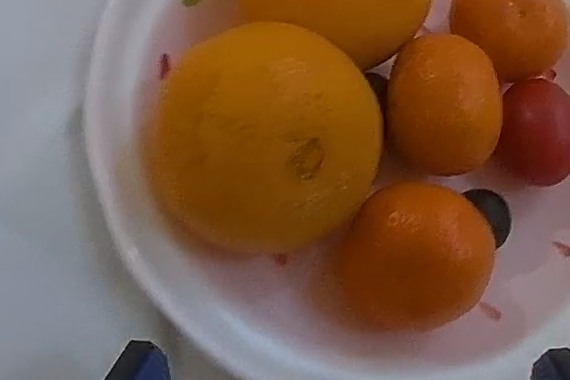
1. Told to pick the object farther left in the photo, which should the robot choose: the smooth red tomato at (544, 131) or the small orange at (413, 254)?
the small orange
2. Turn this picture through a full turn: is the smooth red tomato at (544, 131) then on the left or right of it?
right
